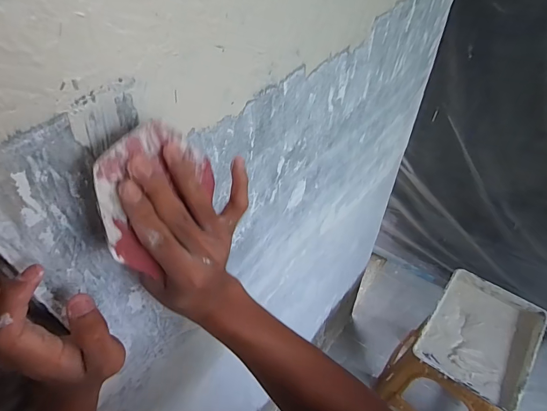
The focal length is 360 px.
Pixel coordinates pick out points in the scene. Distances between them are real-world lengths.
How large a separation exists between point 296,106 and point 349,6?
0.14 metres

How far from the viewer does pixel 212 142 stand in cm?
34.2

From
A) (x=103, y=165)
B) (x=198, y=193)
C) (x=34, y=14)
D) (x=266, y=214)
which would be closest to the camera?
(x=34, y=14)

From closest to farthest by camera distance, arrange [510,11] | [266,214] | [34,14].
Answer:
[34,14] → [266,214] → [510,11]

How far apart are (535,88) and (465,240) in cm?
72.7

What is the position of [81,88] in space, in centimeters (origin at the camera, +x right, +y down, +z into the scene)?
(-12.0, -7.2, 21.9)

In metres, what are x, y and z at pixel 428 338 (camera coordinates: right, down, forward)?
(0.470, 0.410, 1.112)

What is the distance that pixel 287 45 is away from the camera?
1.226 feet

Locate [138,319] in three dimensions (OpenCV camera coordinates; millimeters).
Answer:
(-141, 118, 364)

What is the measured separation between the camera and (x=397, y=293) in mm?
1735

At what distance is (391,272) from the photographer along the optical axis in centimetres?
184.7

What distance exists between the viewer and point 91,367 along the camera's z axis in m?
0.26

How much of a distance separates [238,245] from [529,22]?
0.81 m

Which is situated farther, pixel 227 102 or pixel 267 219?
pixel 267 219

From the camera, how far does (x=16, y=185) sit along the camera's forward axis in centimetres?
21.0

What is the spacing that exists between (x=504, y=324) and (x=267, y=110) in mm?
1153

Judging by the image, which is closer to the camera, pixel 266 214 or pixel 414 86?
pixel 266 214

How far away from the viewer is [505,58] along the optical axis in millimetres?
884

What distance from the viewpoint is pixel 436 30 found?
74.3 centimetres

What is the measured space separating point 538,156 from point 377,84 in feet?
2.21

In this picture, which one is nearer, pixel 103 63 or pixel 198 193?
pixel 103 63

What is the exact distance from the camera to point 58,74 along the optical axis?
20.4 cm

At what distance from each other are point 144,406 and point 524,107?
107.7 cm
